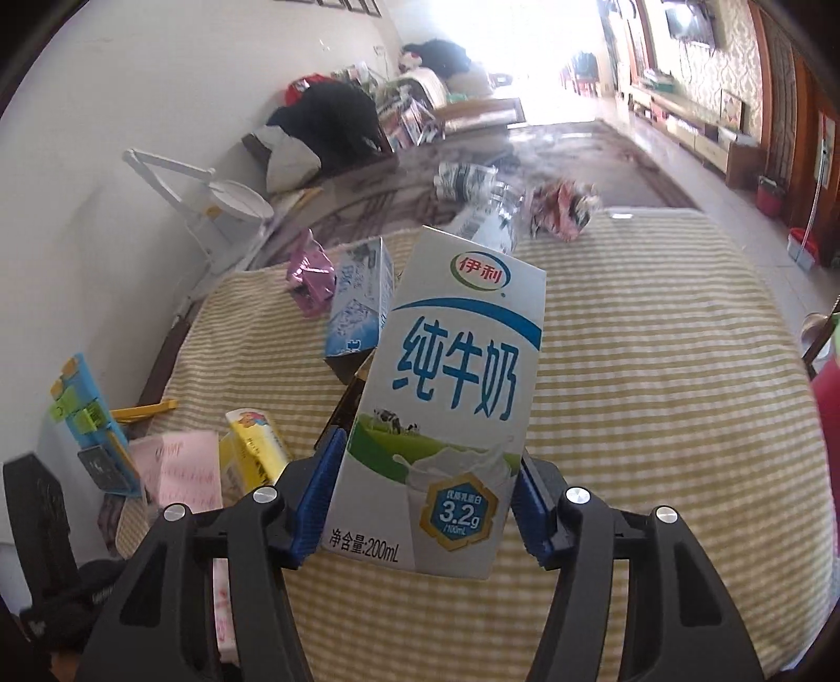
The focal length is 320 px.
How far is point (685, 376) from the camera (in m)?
0.17
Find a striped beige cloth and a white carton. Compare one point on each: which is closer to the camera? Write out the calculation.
Striped beige cloth: pixel (672, 384), depth ≈ 17.1 cm
White carton: pixel (430, 467), depth ≈ 8.5 cm
Compare the depths: 8.5 < 17.1
Closer to the camera: white carton
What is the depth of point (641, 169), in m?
0.33
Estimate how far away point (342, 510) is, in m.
0.08
